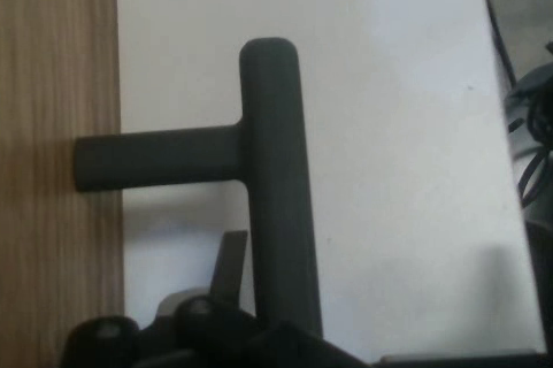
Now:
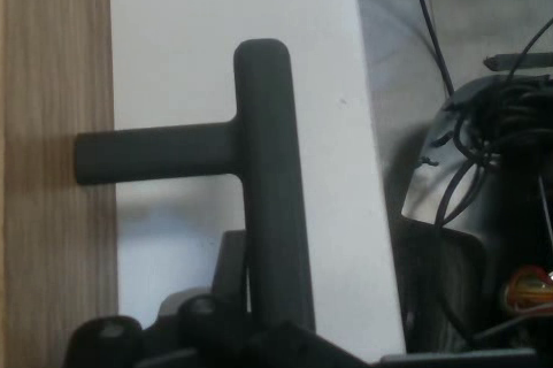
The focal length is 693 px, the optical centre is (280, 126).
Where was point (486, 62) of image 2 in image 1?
[549, 47]
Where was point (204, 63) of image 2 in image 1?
[318, 52]
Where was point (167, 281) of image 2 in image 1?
hidden
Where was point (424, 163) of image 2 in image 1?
hidden
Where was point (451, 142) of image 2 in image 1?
[522, 128]
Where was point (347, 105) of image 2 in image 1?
[471, 93]
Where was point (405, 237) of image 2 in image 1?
hidden
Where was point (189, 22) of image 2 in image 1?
[301, 9]
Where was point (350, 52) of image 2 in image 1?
[472, 37]
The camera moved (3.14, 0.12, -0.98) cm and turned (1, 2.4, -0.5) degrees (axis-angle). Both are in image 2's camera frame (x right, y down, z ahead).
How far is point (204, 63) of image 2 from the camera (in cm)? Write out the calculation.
Match in image 1: (318, 52)
Lens distortion: small
Without the rotation = (318, 52) rotated by (-1, -2.4, 0.5) degrees = (289, 65)
Shift in x = 289 - 204 = 85 px
Pixels from centre = 289 - 280 = 9 px
Depth = (focal length · move right - pixels from centre · move ahead) / shift = (693 · 3.14 - 9 · (-0.98)) / 85 = (2176.02 - (-8.82)) / 85 = 2184.84 / 85 = 25.7 cm
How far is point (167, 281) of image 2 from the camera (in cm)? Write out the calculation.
Match in image 1: hidden, so can't triangulate
Depth by eye ≈ 23.4 cm
